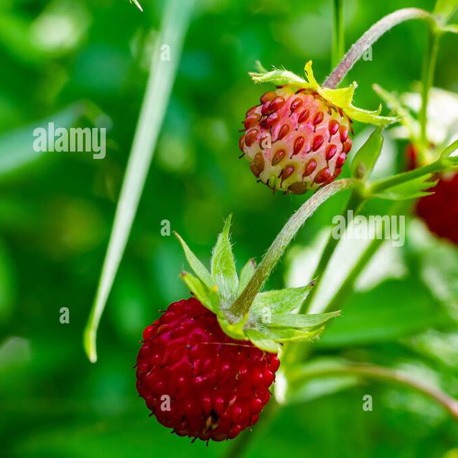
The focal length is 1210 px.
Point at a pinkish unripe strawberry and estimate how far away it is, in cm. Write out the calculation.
Pixel: (302, 131)
Edges: (249, 164), (354, 89)
Size in the image = √((354 − 249)² + (164 − 89)²) = 129 px
Physical size ≈ 1.1 cm
Depth = focal length × physical size / size in the image = 1210 × 1.1 / 129 = 10.3 cm
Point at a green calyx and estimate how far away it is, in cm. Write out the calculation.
Pixel: (263, 307)
Edges: (175, 233), (313, 339)
Size in the image = √((313 − 175)² + (339 − 233)²) = 174 px
Physical size ≈ 1.5 cm
Depth = focal length × physical size / size in the image = 1210 × 1.5 / 174 = 10.4 cm
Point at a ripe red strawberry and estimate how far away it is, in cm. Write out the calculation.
Pixel: (201, 374)
Edges: (149, 326), (255, 421)
Size in the image = √((255 − 149)² + (421 − 326)²) = 142 px
Physical size ≈ 1.2 cm
Depth = focal length × physical size / size in the image = 1210 × 1.2 / 142 = 10.2 cm
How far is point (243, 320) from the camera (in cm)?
10.2
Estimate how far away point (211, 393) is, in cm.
10.3
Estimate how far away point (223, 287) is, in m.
0.105
